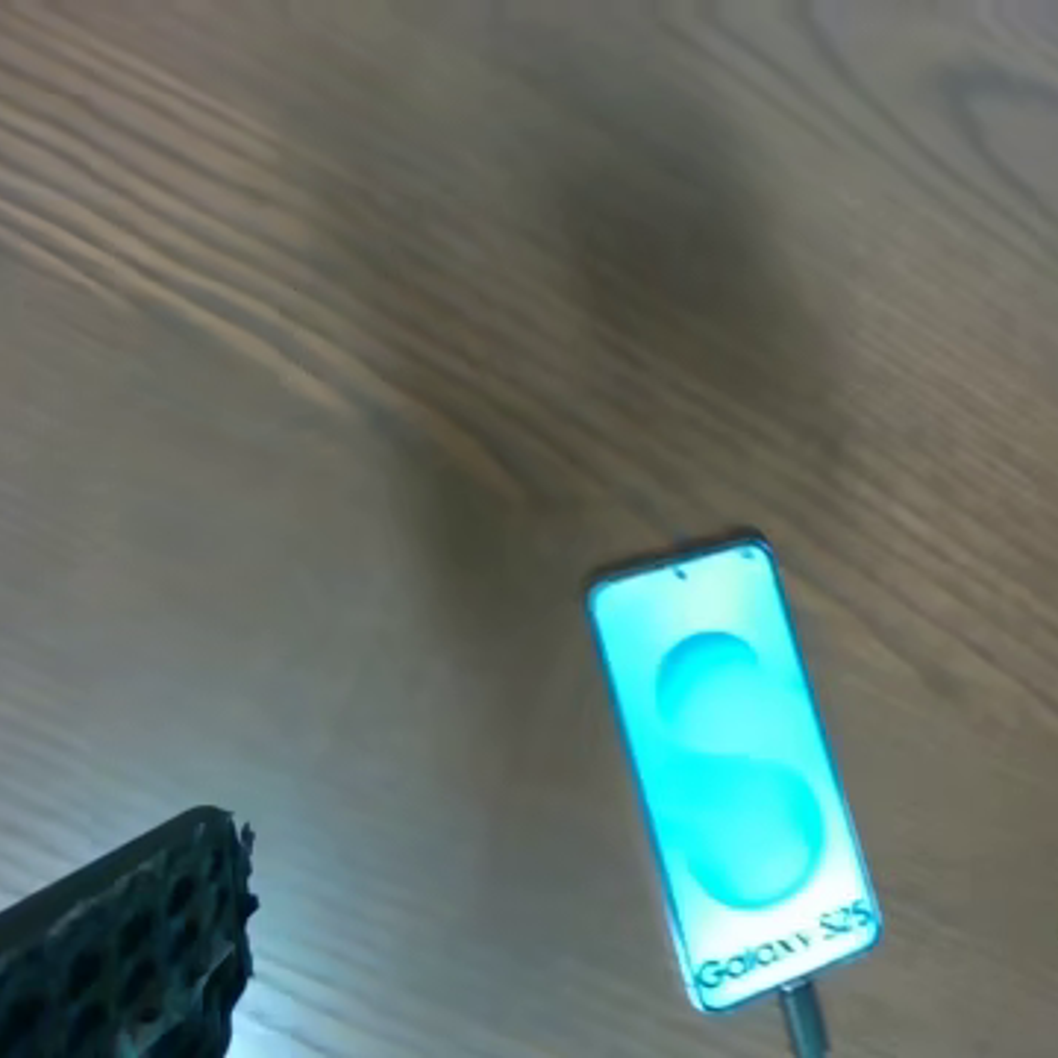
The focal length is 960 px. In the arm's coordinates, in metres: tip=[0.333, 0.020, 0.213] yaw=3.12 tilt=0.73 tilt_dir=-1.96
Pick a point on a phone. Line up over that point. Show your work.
Phone: at (777, 915)
Where the gripper would land: (441, 776)
Offset right in the image ~ 0.111 m
Offset up in the image ~ -0.044 m
Image right, in the arm's axes = (cos(yaw), sin(yaw)) = (cos(3.12), sin(3.12)) = (-1.000, 0.022)
Image up, in the arm's axes = (-sin(yaw), cos(yaw)) = (-0.022, -1.000)
Move = offset right * image right + offset up * image up = 0.111 * (-1.000, 0.022) + (-0.044) * (-0.022, -1.000) = (-0.110, 0.046) m
Target = tip + move = (0.333, 0.020) + (-0.110, 0.046) = (0.223, 0.066) m
Distance to move = sqrt((-0.110)**2 + 0.046**2) = 0.119 m
Already lined up (within 0.02 m)? 0.119 >= 0.02, so no
